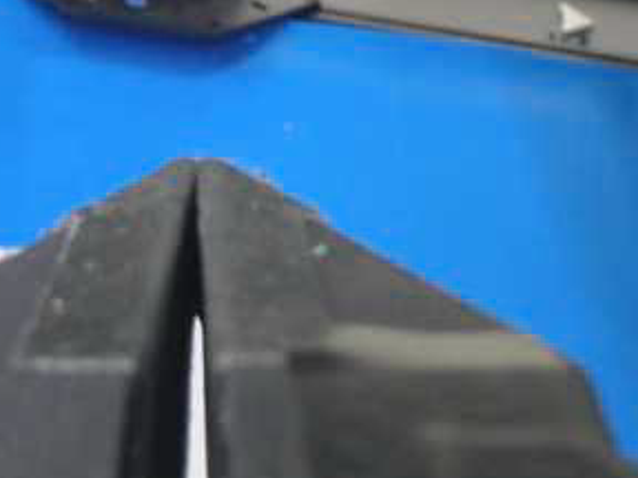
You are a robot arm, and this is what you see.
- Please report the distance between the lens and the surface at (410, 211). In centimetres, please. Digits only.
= 68.9
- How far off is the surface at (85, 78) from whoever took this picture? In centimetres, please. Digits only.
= 72.6
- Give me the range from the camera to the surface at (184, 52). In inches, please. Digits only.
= 30.2
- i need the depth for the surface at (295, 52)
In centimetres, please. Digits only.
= 79.3
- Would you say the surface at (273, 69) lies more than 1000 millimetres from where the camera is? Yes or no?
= no
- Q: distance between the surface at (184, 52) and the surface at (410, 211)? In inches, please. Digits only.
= 6.5
